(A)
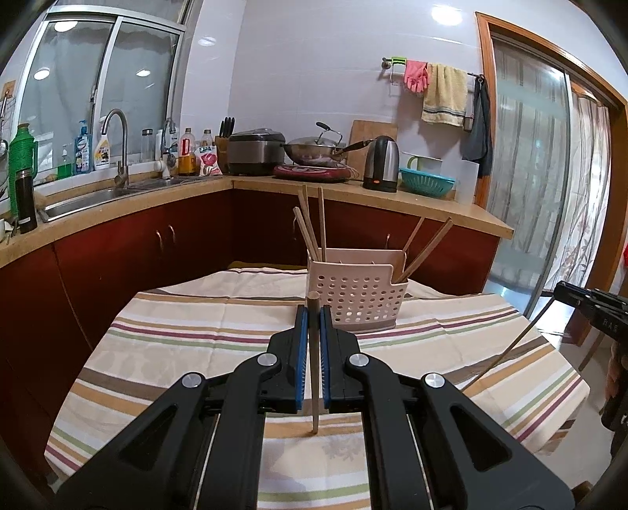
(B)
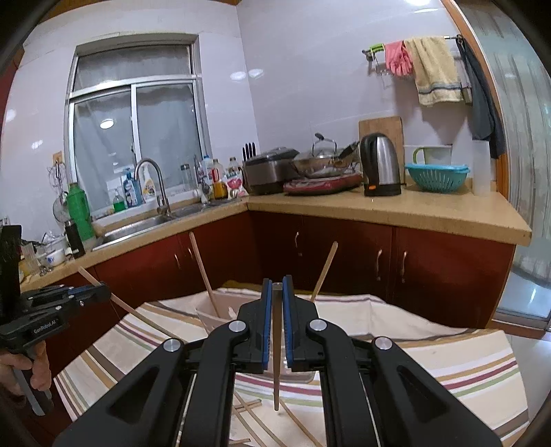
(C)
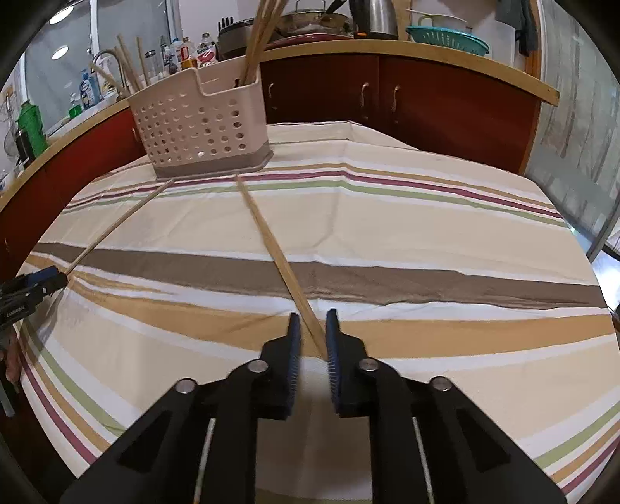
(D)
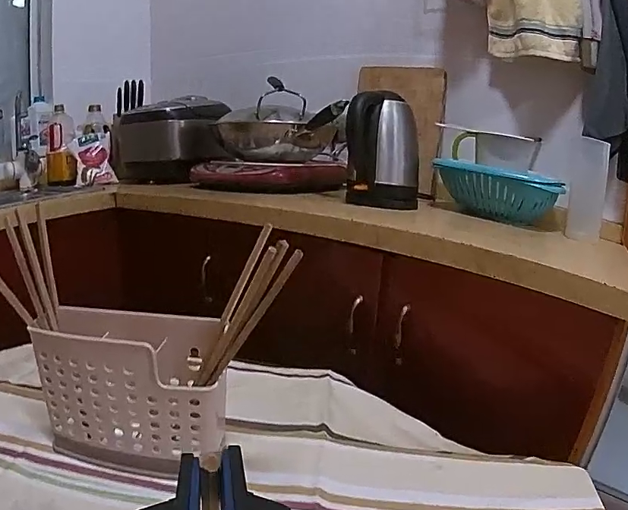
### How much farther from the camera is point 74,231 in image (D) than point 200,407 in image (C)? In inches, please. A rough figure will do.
37 in

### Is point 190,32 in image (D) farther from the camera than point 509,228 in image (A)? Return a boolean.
true

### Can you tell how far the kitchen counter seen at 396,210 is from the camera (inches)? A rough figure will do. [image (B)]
~20 in

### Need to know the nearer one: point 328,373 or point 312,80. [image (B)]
point 328,373

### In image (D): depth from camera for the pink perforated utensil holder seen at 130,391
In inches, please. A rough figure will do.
~14 in

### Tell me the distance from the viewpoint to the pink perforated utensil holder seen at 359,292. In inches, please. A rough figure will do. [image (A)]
~16 in

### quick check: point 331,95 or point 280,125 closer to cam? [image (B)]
point 331,95

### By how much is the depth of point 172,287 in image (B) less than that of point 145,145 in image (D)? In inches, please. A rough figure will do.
14 in

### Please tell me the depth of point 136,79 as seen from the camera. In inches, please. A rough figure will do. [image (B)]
~39 in

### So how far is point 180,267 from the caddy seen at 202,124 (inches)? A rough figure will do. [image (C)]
~7 in

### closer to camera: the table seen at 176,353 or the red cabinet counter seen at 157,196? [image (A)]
the table

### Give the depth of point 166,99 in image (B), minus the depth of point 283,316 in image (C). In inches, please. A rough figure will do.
46 in

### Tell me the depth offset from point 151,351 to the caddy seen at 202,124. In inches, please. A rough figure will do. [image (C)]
~4 in

